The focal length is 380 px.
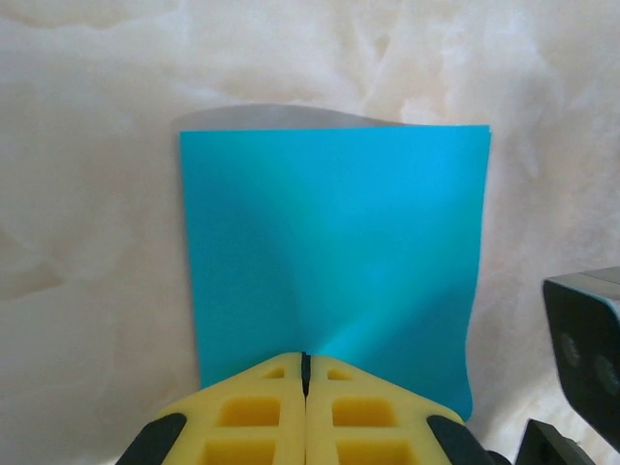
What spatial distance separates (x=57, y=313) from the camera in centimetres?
7.1

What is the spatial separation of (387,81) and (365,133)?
14 millimetres

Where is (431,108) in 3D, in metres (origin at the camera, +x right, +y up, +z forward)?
(0.036, 0.036, 0.106)

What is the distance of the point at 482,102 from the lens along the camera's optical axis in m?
0.12

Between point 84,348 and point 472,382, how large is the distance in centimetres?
13.9

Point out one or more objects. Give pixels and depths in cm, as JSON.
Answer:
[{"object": "tabletop", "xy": [88, 252], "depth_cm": 7.1}]

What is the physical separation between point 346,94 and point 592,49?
0.370 feet

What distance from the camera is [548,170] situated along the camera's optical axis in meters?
0.14

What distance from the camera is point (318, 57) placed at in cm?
8.5

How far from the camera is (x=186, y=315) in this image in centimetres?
8.4

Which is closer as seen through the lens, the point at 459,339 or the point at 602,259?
the point at 459,339

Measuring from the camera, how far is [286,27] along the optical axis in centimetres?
8.0

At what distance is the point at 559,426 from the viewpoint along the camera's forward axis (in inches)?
8.17

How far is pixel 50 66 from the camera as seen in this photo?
6.2 centimetres

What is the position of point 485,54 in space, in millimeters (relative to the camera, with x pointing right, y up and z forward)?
(54, 54, 112)

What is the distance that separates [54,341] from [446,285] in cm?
11.0

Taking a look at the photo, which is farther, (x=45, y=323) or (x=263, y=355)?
(x=263, y=355)

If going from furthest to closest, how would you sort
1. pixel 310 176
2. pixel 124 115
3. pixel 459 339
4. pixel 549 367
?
pixel 549 367, pixel 459 339, pixel 310 176, pixel 124 115
